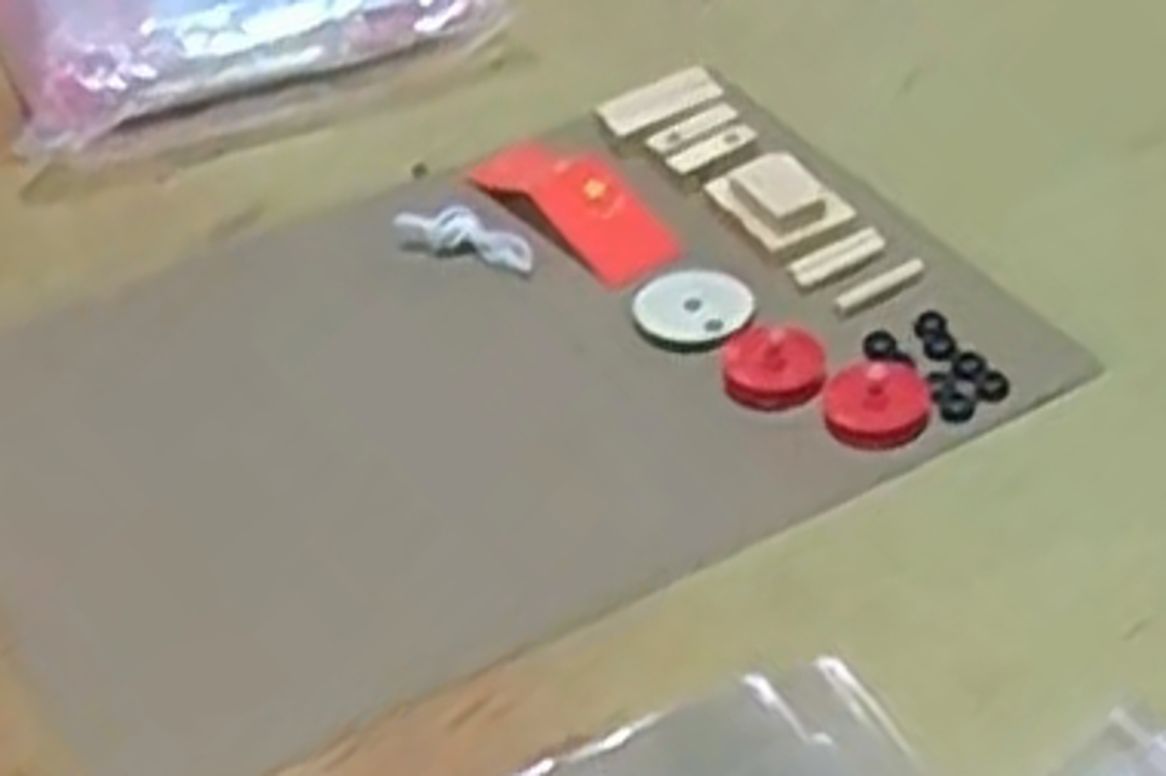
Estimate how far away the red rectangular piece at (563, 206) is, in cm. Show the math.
Edges: (506, 148), (664, 267)
True span ≈ 6.3 cm
Span in pixels = √((664 − 506)² + (267 − 148)²) = 198 px
Focal length ≈ 1980 px
Distance from the camera = focal length × true span ÷ span in pixels = 1980 × 6.3 ÷ 198 = 63.0 cm
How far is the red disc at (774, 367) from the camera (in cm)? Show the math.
Edges: (721, 367), (828, 367)
True span ≈ 3.0 cm
Span in pixels = 828 − 721 = 107 px
Distance from the camera = focal length × true span ÷ span in pixels = 1980 × 3.0 ÷ 107 = 55.5 cm
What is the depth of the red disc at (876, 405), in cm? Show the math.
Edges: (819, 405), (934, 405)
True span ≈ 3.1 cm
Span in pixels = 934 − 819 = 115 px
Distance from the camera = focal length × true span ÷ span in pixels = 1980 × 3.1 ÷ 115 = 53.4 cm
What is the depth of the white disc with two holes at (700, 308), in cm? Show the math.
Edges: (629, 307), (756, 307)
True span ≈ 3.8 cm
Span in pixels = 756 − 629 = 127 px
Distance from the camera = focal length × true span ÷ span in pixels = 1980 × 3.8 ÷ 127 = 59.2 cm
